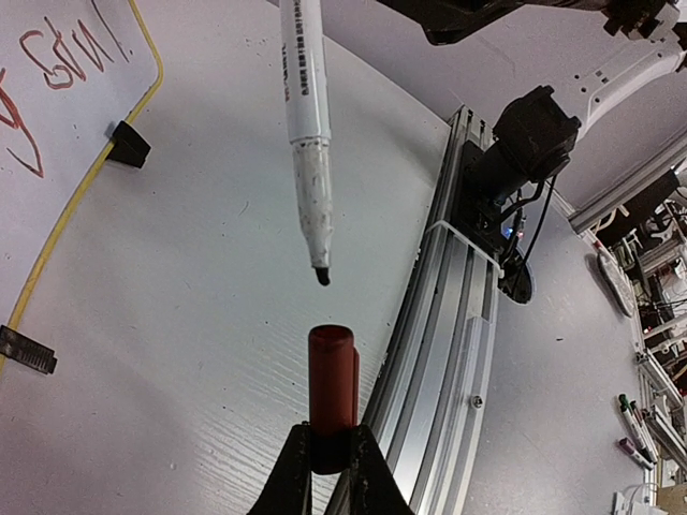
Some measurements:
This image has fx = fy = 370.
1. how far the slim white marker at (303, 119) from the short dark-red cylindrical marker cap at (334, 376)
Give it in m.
Approximately 0.059 meters.
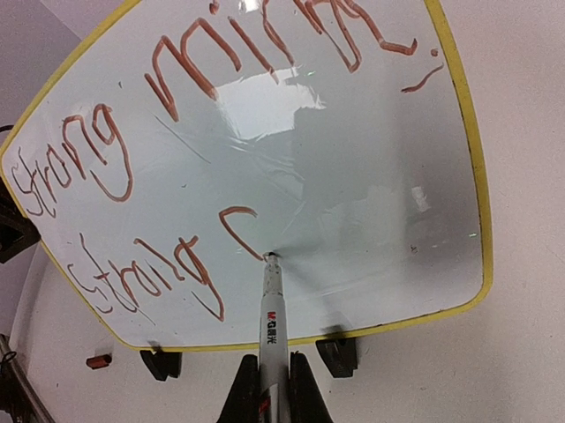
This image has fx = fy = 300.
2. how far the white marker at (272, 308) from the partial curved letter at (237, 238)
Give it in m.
Approximately 0.045 meters.
